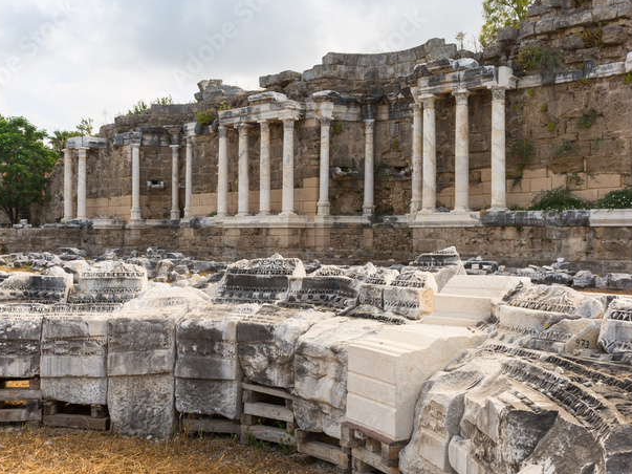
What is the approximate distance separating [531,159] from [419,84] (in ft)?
10.4

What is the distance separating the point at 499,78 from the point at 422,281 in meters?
10.4

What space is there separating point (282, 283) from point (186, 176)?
53.6ft

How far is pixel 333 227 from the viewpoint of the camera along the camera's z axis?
685 inches

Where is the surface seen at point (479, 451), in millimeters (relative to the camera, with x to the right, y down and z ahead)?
(799, 1050, 3112)

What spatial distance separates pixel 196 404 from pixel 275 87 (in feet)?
50.0

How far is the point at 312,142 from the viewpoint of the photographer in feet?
59.0

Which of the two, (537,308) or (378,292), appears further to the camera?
(378,292)

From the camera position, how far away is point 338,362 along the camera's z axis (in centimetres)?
435

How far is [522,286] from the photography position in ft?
15.3

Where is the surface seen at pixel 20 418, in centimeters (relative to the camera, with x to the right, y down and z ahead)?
(-247, 152, 517)

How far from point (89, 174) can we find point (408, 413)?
22427mm

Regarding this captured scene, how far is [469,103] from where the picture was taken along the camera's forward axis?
15.2 meters

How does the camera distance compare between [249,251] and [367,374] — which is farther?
[249,251]

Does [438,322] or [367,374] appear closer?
[367,374]

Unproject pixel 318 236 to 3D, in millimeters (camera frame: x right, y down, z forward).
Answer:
(49, -17, 17388)

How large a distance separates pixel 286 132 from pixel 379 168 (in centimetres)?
283

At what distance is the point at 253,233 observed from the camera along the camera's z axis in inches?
706

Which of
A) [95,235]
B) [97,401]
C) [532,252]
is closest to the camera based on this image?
[97,401]

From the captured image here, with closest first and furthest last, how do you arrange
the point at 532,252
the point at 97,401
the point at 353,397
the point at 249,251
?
the point at 353,397 < the point at 97,401 < the point at 532,252 < the point at 249,251

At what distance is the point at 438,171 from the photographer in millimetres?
16007

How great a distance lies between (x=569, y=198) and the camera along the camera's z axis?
1355 centimetres

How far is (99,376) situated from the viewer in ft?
16.8
